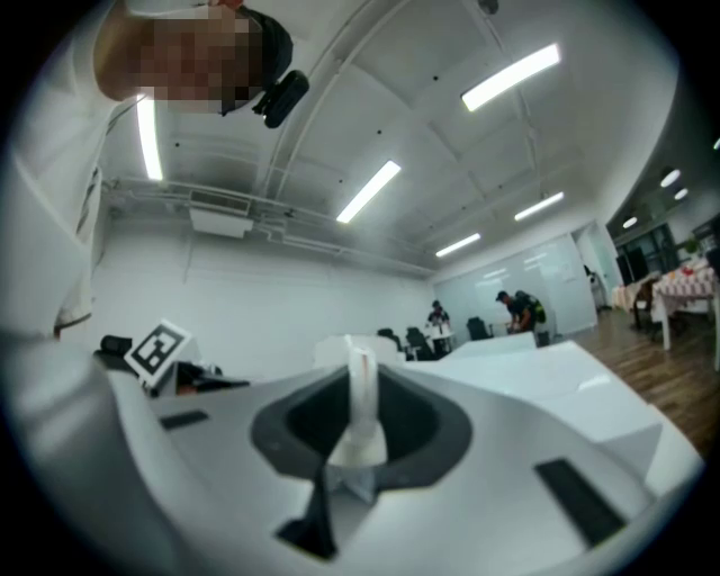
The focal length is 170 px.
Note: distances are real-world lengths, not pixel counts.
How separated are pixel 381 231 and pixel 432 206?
1493mm

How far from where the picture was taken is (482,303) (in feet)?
13.990

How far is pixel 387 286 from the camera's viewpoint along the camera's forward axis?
179.24 inches

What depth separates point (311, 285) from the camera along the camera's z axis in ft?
11.020

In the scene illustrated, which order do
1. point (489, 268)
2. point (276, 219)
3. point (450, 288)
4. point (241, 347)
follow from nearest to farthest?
point (241, 347) < point (276, 219) < point (489, 268) < point (450, 288)

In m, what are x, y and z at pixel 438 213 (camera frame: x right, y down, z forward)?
(1.936, -1.824, 3.979)

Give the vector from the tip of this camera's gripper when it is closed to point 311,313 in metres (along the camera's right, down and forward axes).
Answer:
(-0.988, 0.511, 3.031)

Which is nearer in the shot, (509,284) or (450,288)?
(509,284)

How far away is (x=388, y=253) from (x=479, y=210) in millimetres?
2643

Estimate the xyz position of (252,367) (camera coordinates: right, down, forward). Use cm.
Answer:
(-175.0, 132.4, 224.9)

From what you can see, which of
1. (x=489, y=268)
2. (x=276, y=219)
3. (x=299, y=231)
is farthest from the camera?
(x=489, y=268)

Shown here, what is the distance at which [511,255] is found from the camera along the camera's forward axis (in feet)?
12.299

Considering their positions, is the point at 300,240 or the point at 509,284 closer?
the point at 300,240

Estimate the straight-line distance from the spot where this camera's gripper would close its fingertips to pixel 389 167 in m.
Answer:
2.126

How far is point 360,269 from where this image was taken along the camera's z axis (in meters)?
4.243

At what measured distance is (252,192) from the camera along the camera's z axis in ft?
7.607

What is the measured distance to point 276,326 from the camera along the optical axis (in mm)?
2701

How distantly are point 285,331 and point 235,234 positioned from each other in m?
1.920

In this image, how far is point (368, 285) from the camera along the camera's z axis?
13.748 ft

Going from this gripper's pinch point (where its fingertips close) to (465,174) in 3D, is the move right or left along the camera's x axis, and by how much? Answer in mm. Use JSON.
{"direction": "right", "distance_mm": 2040}

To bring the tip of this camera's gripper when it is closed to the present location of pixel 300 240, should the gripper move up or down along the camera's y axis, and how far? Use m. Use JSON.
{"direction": "up", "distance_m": 0.854}

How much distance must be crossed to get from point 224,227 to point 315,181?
176.1 cm

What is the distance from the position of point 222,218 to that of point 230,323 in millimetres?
1657

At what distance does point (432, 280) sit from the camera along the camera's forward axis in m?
5.794

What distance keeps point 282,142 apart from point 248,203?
3.354 feet

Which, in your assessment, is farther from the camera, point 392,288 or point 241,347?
point 392,288

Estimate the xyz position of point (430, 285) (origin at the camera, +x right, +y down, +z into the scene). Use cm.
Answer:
(239.5, 4.7, 579.5)
